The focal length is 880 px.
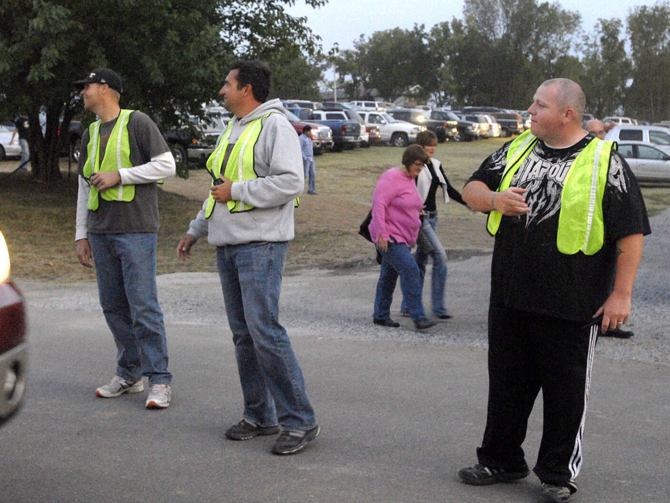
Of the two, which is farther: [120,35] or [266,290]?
[120,35]

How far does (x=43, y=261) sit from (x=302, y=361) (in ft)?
23.4

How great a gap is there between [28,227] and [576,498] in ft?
42.8

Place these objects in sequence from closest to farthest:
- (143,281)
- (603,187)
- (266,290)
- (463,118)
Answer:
(603,187) < (266,290) < (143,281) < (463,118)

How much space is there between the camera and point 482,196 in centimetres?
374

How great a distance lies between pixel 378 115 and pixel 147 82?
27931 mm

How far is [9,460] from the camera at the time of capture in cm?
424

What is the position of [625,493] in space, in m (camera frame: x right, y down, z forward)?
(1.30, 1.08, 3.90)

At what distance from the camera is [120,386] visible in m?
5.40

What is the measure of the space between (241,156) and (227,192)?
205 mm

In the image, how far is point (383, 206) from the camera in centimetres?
766

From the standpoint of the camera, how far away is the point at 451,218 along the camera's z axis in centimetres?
1844

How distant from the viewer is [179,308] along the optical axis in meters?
8.81

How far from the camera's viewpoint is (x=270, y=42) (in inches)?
669

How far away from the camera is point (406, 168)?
7.74 m

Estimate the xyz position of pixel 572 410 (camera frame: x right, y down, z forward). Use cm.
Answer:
(100, 67, 367)

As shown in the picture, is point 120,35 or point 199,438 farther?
point 120,35

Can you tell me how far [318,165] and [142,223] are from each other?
2571 centimetres

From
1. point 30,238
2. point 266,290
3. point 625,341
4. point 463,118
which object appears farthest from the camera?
point 463,118

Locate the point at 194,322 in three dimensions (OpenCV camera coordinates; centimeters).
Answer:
(-130, 66, 814)

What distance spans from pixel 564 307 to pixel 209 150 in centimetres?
2345

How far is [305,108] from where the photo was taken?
4229 centimetres

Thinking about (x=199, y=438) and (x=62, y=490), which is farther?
(x=199, y=438)
